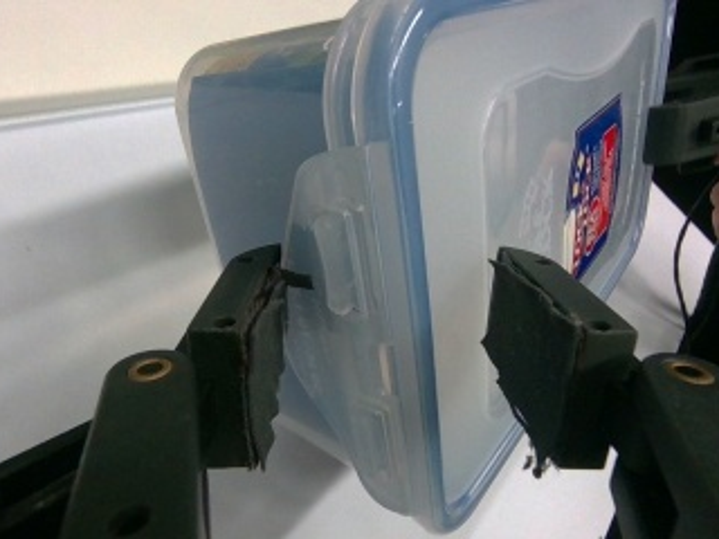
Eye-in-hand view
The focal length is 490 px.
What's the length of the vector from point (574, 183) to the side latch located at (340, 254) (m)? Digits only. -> 0.119
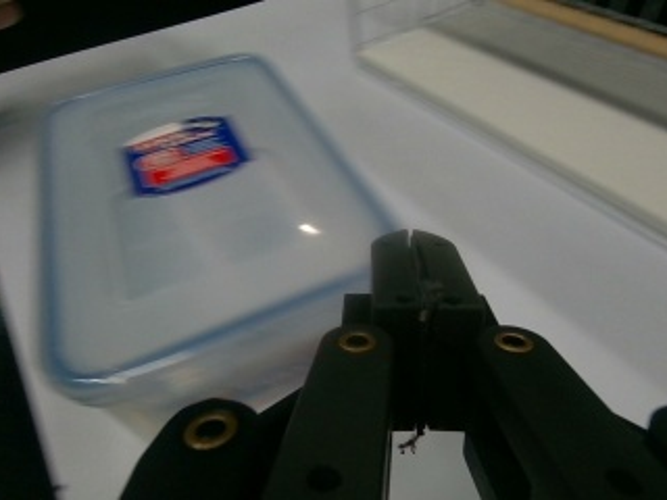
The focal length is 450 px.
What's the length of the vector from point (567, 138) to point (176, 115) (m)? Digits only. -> 0.236
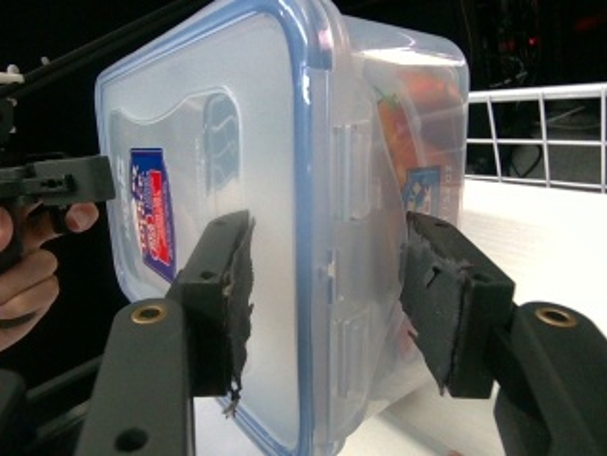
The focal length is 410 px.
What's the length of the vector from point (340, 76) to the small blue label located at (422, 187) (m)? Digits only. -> 0.053
